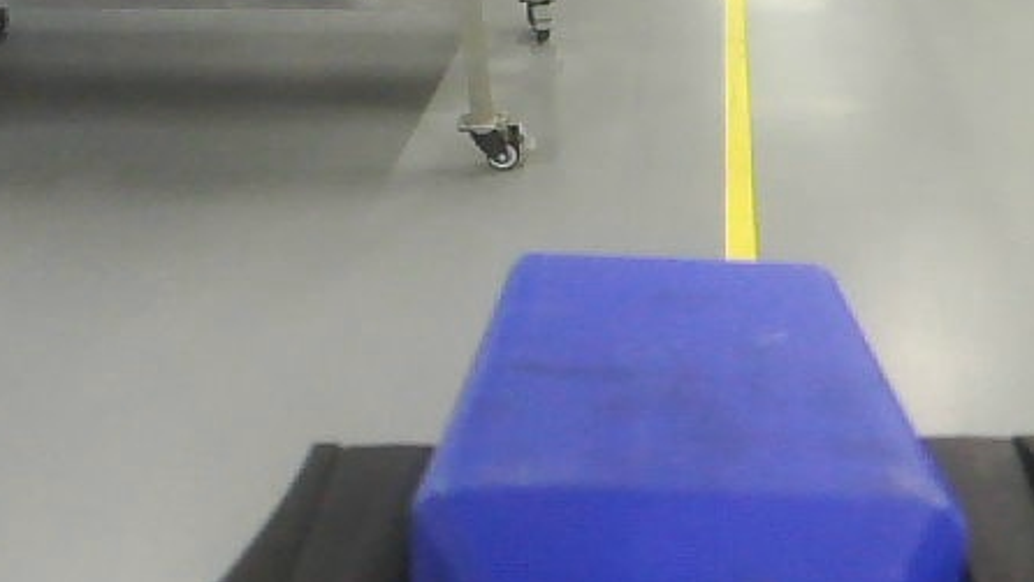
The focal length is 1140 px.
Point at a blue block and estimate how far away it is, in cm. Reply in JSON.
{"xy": [685, 511], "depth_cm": 8.2}
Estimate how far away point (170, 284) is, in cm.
193.5
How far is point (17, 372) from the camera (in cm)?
174.1
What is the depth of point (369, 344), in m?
1.781
